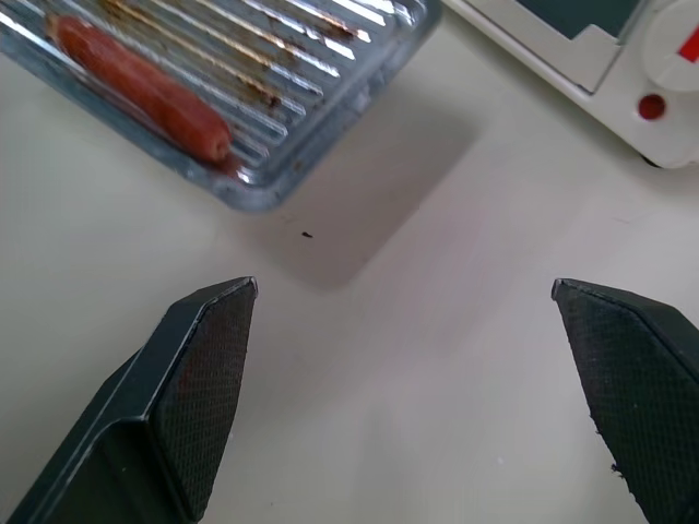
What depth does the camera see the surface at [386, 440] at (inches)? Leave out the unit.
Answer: 6.8
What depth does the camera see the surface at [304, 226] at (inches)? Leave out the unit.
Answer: 8.6
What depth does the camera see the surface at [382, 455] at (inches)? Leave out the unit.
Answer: 6.7
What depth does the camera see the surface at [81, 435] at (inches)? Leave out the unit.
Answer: 2.1
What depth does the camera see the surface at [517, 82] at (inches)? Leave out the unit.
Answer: 10.8
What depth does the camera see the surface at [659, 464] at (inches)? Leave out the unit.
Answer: 2.6
